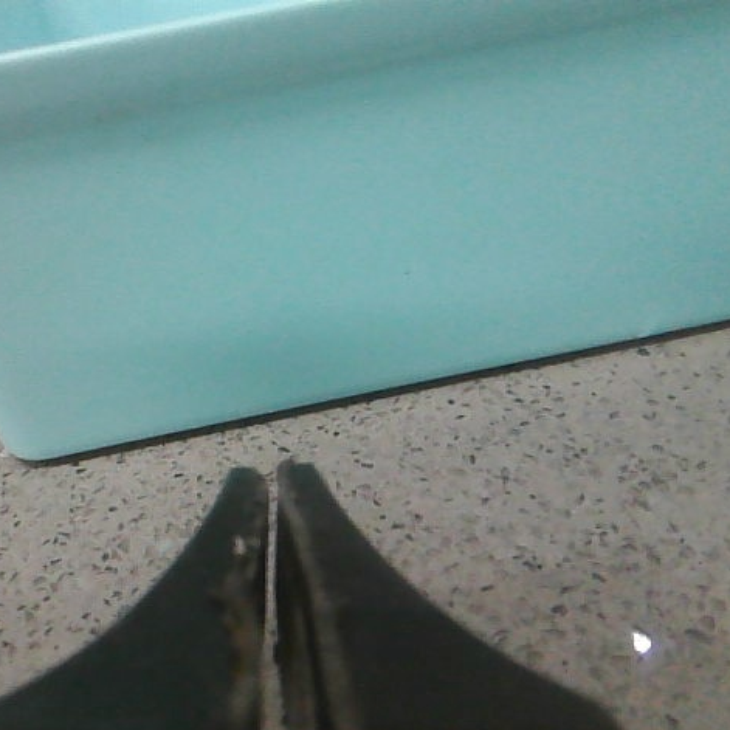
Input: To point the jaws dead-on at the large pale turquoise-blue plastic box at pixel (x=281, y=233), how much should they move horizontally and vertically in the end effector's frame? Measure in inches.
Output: right: 0.2 inches / up: 1.4 inches
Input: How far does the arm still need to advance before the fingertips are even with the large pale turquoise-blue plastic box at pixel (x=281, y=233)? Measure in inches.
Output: 2.4 inches
